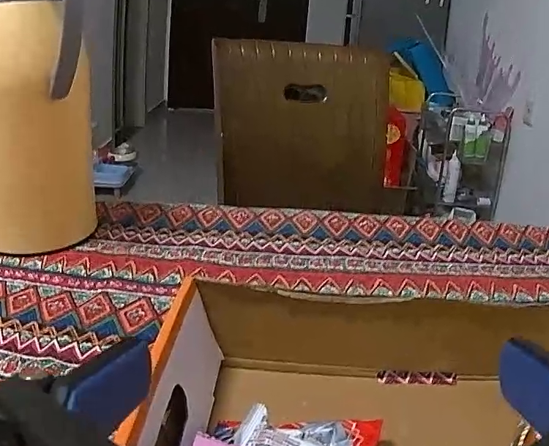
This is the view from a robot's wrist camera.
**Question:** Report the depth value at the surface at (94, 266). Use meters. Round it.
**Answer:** approx. 0.51 metres

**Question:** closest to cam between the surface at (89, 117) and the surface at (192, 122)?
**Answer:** the surface at (89, 117)

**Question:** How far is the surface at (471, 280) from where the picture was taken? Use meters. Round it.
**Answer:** approx. 0.52 metres

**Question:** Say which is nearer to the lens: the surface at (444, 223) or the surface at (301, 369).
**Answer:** the surface at (301, 369)

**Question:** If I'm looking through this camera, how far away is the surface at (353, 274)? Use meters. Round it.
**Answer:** approx. 0.53 metres

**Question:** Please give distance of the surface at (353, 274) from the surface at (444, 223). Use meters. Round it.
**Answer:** approx. 0.17 metres

